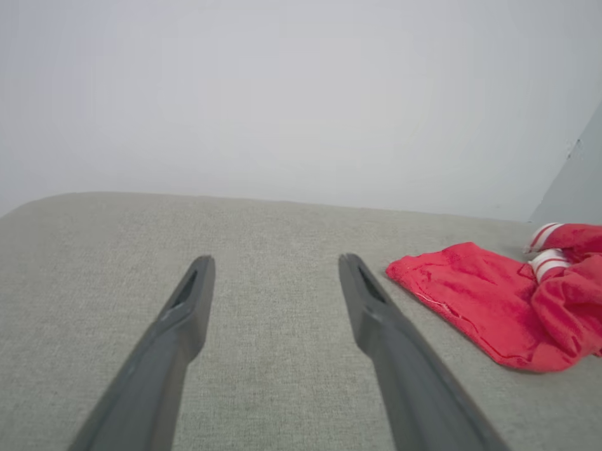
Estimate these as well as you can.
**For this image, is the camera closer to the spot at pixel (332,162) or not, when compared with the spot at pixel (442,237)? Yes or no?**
No

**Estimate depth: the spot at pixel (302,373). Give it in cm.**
22.7

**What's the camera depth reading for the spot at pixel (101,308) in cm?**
24.7

